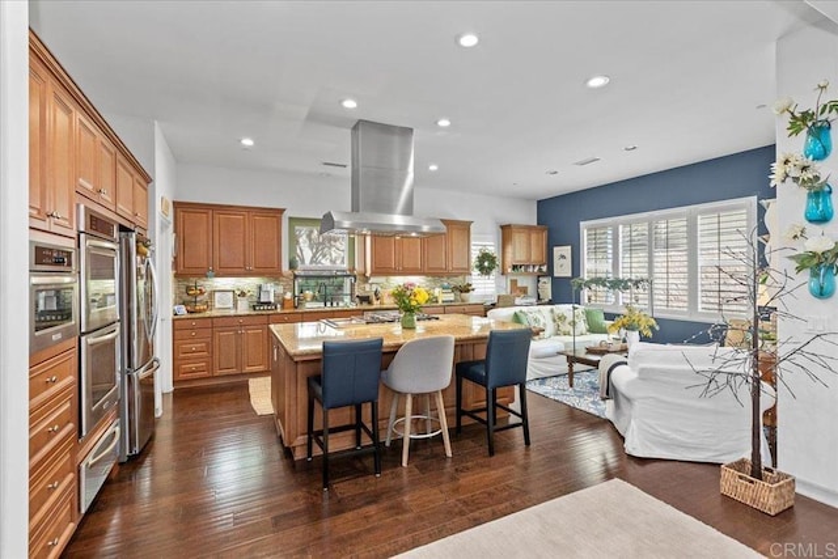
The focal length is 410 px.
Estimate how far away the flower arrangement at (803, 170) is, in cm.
262.9
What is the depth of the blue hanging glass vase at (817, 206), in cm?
257.6
